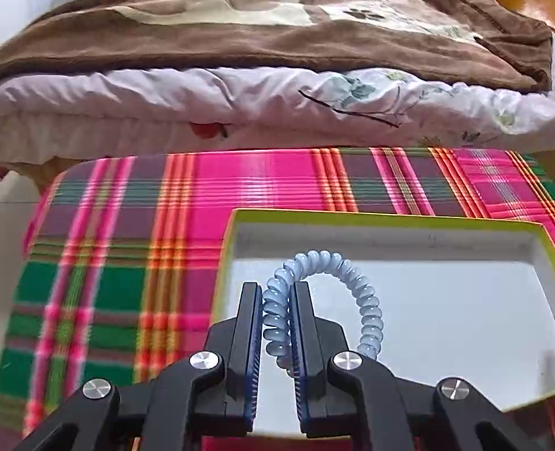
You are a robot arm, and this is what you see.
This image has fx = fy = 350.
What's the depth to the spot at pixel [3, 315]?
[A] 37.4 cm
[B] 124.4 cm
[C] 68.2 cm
[C] 68.2 cm
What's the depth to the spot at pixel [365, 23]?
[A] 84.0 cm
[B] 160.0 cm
[A] 84.0 cm
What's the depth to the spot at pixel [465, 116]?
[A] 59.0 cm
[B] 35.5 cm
[A] 59.0 cm
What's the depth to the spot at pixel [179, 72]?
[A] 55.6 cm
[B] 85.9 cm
[A] 55.6 cm
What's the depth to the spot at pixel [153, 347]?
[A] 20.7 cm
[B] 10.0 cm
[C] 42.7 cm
[A] 20.7 cm
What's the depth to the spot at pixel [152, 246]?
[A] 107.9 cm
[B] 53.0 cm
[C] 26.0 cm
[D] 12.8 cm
[C] 26.0 cm
